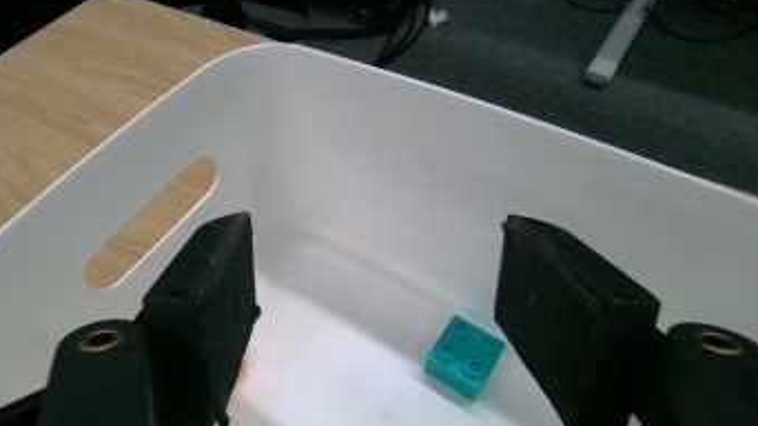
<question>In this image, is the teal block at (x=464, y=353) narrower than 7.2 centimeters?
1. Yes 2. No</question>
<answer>1</answer>
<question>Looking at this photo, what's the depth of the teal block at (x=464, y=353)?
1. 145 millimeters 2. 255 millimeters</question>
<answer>2</answer>
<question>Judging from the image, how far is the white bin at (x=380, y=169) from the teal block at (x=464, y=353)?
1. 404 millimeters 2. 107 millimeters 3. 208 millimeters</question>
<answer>2</answer>
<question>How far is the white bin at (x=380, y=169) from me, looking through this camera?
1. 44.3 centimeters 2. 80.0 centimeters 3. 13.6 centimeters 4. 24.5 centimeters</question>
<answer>4</answer>
